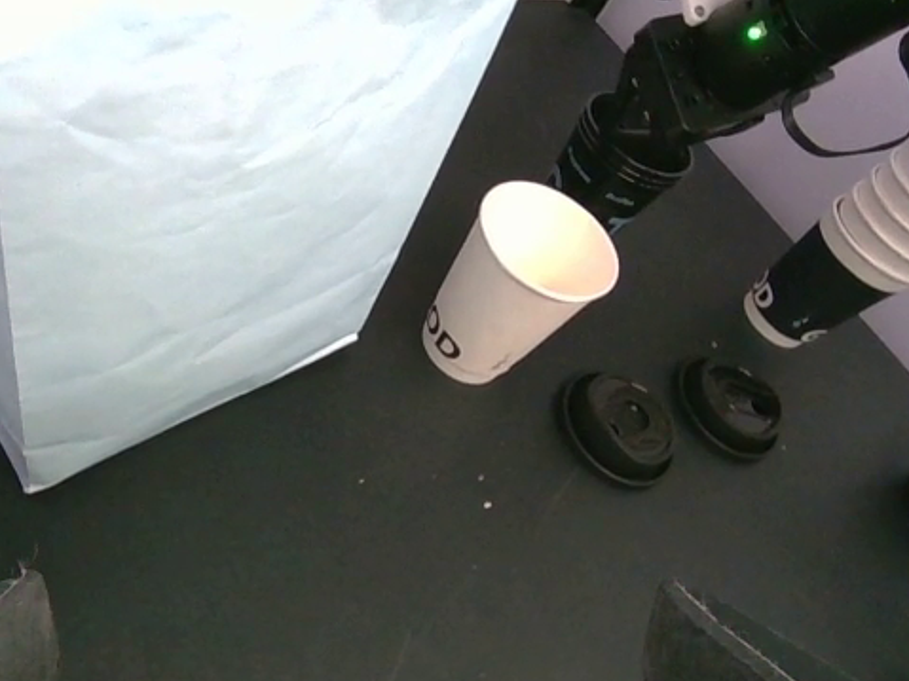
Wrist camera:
the cup @ [537, 258] breadth: 7.3 cm.
the cup @ [537, 258] estimated length: 12.8 cm.
the cup @ [537, 258] distance from viewpoint: 46.3 cm.
